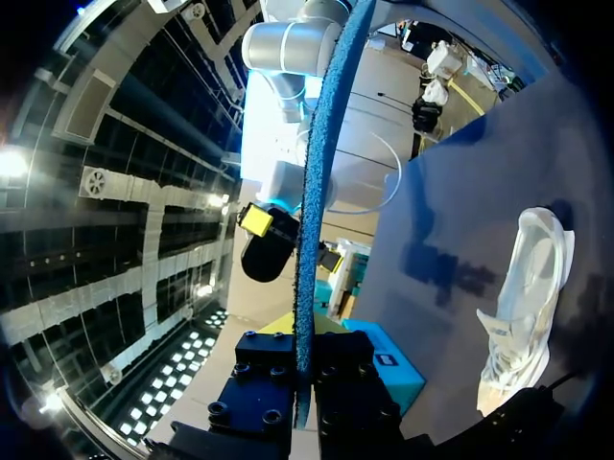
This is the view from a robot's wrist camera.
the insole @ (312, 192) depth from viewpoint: 0.06 metres
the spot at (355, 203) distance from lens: 2.09 metres
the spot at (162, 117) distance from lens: 3.15 metres
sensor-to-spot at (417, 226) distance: 0.58 metres
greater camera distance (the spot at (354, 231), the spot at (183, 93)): the spot at (183, 93)
